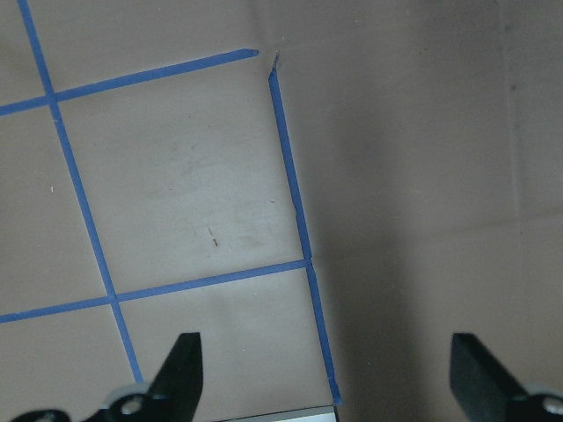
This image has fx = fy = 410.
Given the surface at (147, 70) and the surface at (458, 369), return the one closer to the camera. surface at (458, 369)
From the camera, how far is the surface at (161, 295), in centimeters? 48.3
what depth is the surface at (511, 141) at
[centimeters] 43.5
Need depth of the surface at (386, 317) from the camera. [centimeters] 48.1
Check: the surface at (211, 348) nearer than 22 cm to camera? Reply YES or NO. NO
